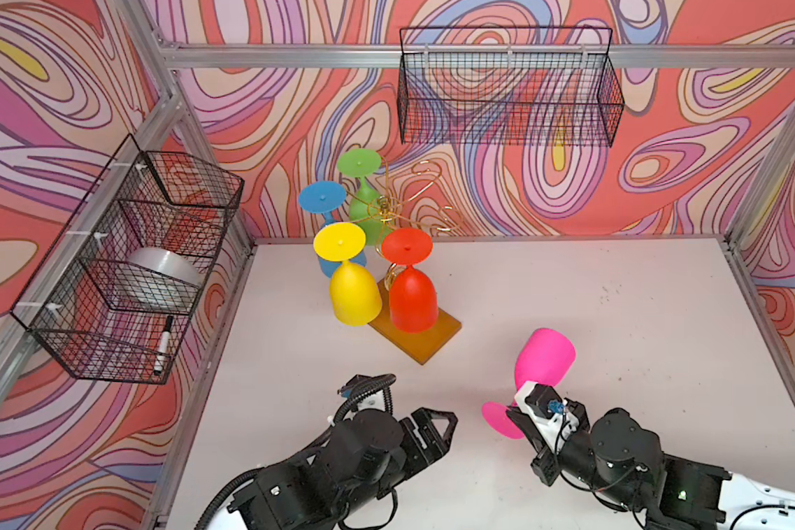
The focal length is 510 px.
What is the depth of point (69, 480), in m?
0.717
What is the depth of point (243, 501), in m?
0.503
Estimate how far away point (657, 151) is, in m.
1.104
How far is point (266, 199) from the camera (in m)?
1.183
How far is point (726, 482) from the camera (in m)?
0.553
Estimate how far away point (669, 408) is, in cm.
96.0
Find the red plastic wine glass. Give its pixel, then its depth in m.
(413, 304), 0.851 m
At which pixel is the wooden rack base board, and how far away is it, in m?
(423, 345), 1.027 m
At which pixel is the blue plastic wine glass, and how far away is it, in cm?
(324, 197), 82.4 cm
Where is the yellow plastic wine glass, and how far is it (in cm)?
(356, 297), 82.8 cm
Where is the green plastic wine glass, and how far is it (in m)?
(366, 208), 0.838 m
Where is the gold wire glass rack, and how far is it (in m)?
(386, 212), 0.838 m
